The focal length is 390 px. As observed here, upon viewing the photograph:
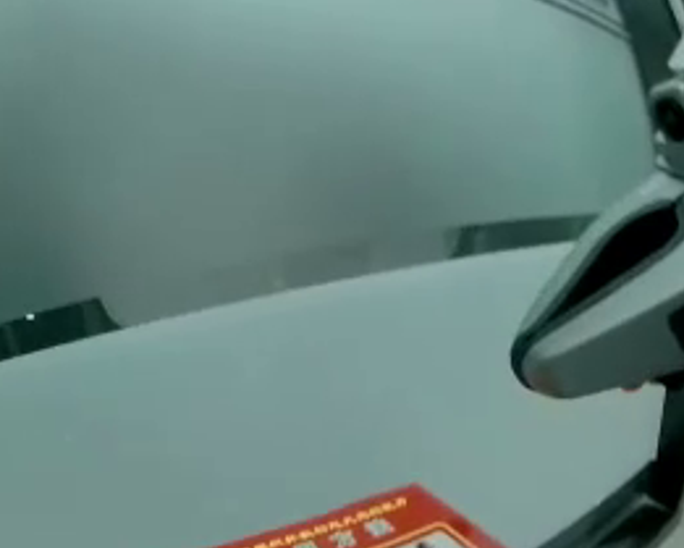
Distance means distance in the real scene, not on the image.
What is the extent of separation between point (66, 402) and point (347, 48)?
20.83 inches

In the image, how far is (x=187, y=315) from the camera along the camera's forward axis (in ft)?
1.285

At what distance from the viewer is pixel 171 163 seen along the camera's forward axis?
39.0 centimetres

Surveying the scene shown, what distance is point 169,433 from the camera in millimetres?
342

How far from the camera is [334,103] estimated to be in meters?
0.490

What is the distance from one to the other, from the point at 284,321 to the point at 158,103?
270mm

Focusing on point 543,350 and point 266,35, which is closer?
point 543,350

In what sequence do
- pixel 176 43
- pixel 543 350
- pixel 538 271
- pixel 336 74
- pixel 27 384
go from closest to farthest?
pixel 543 350 → pixel 27 384 → pixel 176 43 → pixel 336 74 → pixel 538 271

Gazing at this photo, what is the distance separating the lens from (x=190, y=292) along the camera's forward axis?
39.5cm

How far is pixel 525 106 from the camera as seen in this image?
0.672 metres

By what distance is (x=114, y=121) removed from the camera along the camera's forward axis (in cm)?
36.2

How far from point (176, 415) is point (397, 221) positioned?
1.165ft

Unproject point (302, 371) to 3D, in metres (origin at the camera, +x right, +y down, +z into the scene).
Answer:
(-0.040, 0.104, 0.428)

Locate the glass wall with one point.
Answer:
(153,192)

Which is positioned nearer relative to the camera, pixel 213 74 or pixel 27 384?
pixel 27 384

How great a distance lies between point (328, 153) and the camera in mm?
483

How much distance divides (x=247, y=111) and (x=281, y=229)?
0.135m

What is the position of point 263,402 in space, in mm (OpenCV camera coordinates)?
(-78, 132, 393)
